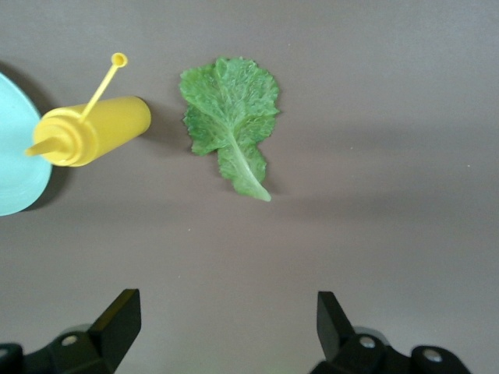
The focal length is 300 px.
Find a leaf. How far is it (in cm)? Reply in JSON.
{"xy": [229, 93], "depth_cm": 34.2}
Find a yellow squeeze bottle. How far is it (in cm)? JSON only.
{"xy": [72, 135], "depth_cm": 22.7}
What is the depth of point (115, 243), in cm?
43.1
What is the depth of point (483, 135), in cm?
36.7
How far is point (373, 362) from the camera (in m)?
0.09
